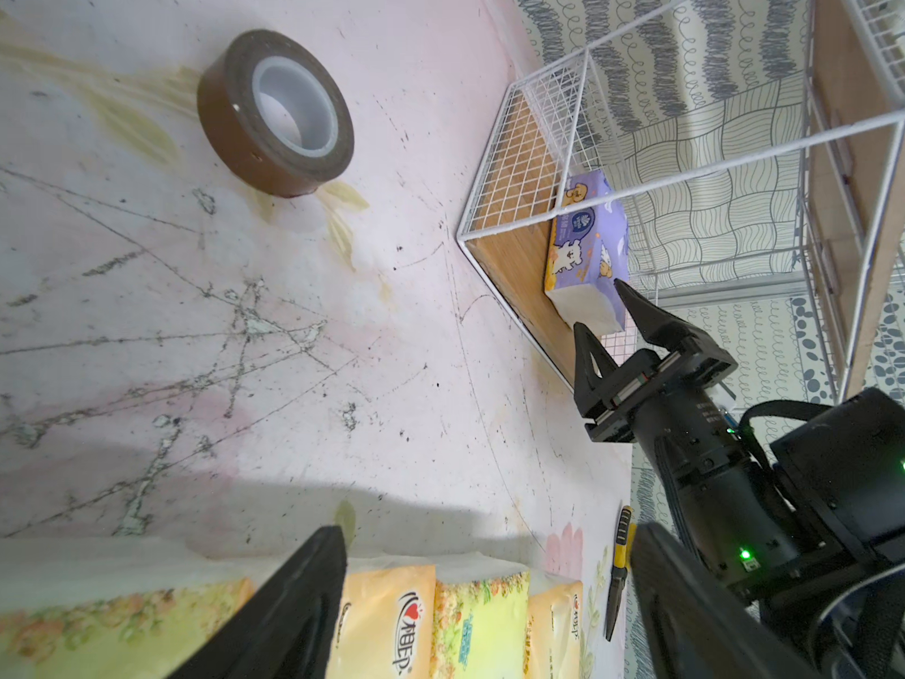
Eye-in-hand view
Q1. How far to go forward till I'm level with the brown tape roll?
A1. Around 11.1 centimetres forward.

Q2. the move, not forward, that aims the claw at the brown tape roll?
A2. 8.5 centimetres left and 8.3 centimetres up in the gripper's own frame.

